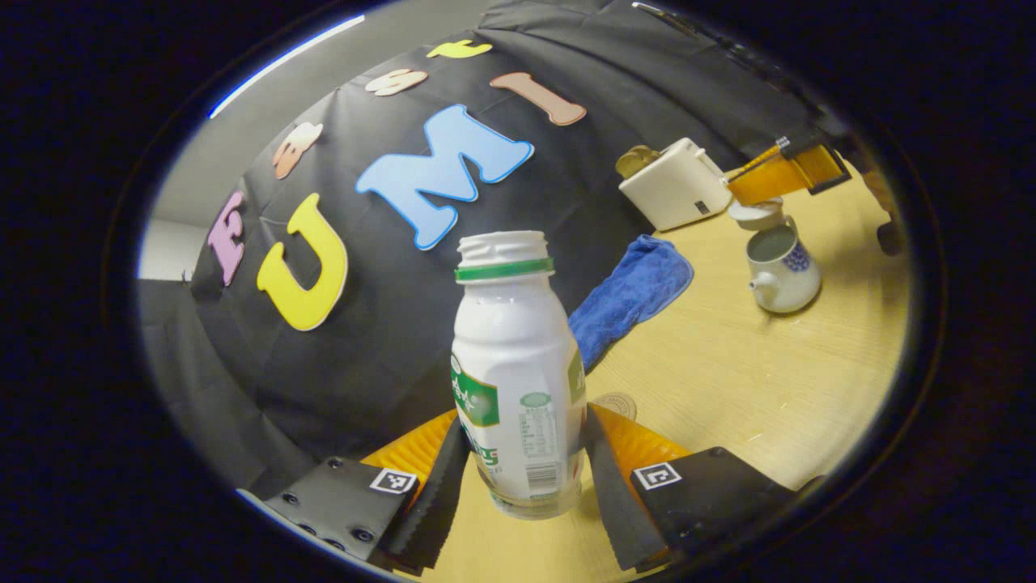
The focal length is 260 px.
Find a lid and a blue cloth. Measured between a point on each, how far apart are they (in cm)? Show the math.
Lid: pixel (502, 253), depth ≈ 8.8 cm
Blue cloth: pixel (652, 276), depth ≈ 41.2 cm
Offset in the image plane ≈ 24.2 cm
Depth offset = 41.2 - 8.8 = 32.4 cm
Straight-line distance = sqrt(offset in the image plane^2 + depth offset^2) = sqrt(24.2^2 + 32.4^2) = 40.4 cm
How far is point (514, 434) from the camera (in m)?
0.09
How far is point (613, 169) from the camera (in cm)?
58.1
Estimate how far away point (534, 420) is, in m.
0.08
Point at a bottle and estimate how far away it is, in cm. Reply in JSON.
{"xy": [515, 361], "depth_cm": 8.3}
